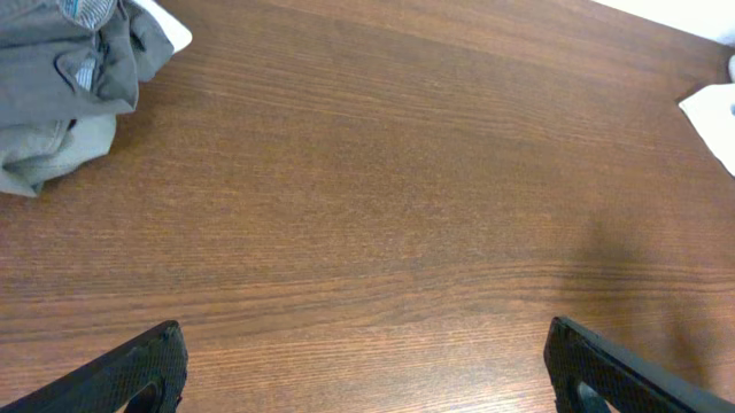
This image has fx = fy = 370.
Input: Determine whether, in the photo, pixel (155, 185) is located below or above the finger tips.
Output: above
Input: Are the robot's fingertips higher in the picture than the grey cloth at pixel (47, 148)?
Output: no
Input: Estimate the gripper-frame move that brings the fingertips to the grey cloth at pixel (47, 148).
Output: left by 174 millimetres; up by 13 millimetres; forward by 122 millimetres
